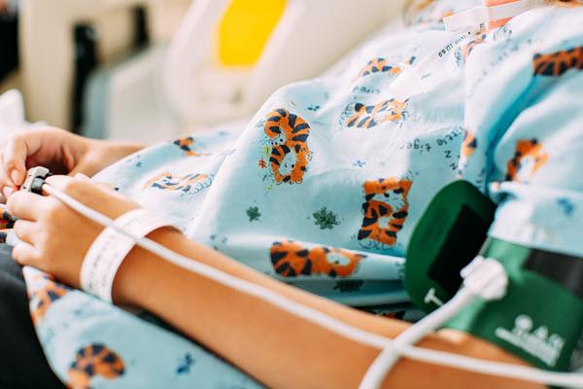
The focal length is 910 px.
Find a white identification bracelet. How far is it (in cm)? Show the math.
Location: (116, 250)
Edges: (83, 289), (150, 211)
Span in pixels = √((150 - 83)² + (289 - 211)²) = 103 px
Actual span ≈ 5.7 cm
Depth = focal length · actual span / span in pixels = 910 · 5.7 / 103 = 50.4 cm
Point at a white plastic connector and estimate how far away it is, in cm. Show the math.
Location: (485, 278)
Edges: (465, 266), (505, 291)
Span in pixels = √((505 - 465)² + (291 - 266)²) = 47 px
Actual span ≈ 2.4 cm
Depth = focal length · actual span / span in pixels = 910 · 2.4 / 47 = 46.5 cm
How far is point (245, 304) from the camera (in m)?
0.493
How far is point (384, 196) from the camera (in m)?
0.565
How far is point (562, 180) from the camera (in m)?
0.481
